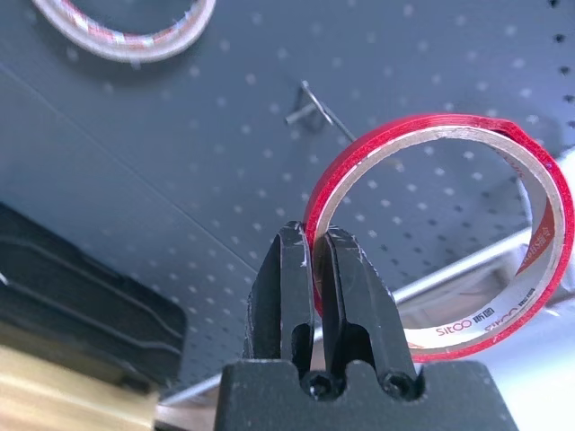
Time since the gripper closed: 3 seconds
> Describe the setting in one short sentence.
A gray pegboard with rows of small holes fills most of the background.
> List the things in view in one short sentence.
There are two rolls of tape, a metal hook, a pegboard, a black object at the left and a dark gripper.
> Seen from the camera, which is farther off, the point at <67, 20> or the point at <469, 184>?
point at <469, 184>
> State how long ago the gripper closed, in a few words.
3 seconds ago
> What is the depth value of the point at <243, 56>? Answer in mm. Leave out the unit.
223
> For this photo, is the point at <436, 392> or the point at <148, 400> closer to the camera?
point at <436, 392>
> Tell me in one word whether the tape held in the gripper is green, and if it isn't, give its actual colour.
Red
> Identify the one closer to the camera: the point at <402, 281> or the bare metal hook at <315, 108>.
bare metal hook at <315, 108>
